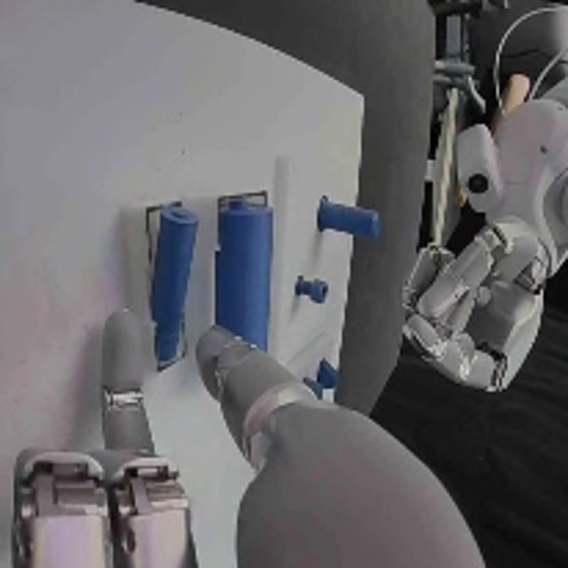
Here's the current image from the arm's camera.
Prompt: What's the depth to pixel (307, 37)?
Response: roughly 0.250 meters

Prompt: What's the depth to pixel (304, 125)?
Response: roughly 0.253 meters

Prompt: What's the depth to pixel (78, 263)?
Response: roughly 0.119 meters

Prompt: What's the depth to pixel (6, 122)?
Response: roughly 0.090 meters

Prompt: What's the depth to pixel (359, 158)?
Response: roughly 0.358 meters

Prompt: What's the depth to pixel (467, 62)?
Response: roughly 1.339 meters

